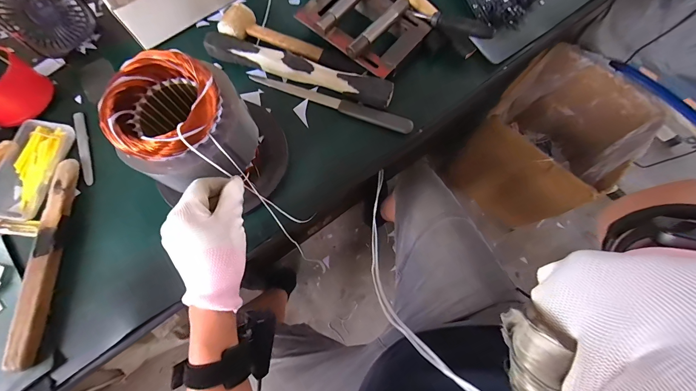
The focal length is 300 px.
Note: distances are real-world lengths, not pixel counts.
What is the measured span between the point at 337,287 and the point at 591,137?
107.4 cm

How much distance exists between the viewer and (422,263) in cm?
56.9

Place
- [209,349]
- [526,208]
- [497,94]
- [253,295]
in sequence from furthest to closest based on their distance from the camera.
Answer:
[253,295]
[526,208]
[497,94]
[209,349]

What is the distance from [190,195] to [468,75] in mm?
496

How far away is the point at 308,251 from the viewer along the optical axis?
1165 mm

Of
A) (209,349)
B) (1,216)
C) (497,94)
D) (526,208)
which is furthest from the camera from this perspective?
(526,208)

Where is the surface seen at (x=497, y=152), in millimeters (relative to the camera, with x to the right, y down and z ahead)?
(471, -134, 956)

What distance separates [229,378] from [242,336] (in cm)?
4.4

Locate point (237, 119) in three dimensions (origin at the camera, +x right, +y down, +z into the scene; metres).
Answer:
(-0.135, -0.093, 0.372)

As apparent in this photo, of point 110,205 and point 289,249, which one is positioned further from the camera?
point 289,249

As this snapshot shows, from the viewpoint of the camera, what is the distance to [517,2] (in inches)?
20.68

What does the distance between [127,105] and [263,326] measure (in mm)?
301

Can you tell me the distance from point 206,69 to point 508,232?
1.144m

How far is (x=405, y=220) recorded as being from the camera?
61.0cm

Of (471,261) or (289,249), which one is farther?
(289,249)

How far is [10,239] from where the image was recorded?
435 mm

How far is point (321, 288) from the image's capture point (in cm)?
114.0

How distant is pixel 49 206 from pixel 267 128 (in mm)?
324

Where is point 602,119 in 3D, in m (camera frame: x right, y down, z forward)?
(0.840, -0.251, 1.006)

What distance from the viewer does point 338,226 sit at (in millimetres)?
1195

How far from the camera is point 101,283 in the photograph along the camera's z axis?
16.10 inches

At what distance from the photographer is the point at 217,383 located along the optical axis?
0.934 ft

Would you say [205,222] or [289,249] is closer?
[205,222]
